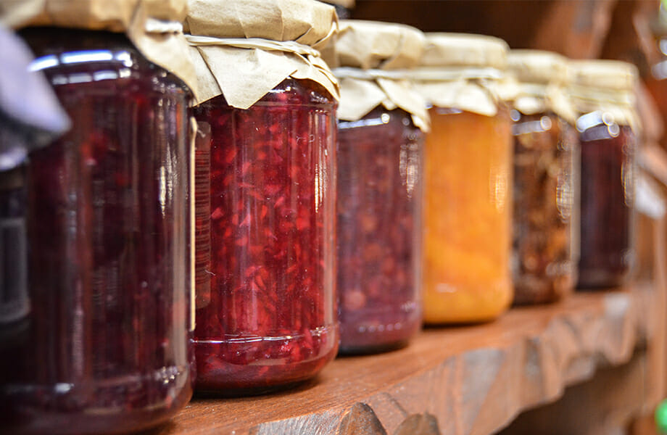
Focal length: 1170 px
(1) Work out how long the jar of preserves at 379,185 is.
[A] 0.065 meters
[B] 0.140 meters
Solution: B
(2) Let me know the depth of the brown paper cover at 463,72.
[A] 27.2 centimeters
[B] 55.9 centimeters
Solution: B
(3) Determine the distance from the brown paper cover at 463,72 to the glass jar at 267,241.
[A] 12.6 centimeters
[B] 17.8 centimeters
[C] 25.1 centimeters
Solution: B
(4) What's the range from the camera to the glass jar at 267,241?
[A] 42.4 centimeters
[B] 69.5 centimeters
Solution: A
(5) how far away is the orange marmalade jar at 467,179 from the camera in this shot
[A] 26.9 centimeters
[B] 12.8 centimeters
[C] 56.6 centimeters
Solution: C
